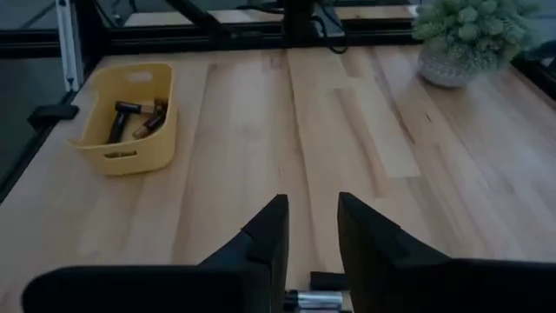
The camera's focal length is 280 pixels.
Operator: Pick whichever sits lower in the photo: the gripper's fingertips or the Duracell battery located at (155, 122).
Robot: the gripper's fingertips
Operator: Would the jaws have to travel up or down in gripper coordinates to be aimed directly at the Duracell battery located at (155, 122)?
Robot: down
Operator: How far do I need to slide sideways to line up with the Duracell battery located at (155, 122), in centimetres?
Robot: 17.7 centimetres left
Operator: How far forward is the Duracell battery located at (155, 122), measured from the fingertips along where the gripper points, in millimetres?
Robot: 270 millimetres
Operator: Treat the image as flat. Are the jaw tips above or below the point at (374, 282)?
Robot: above
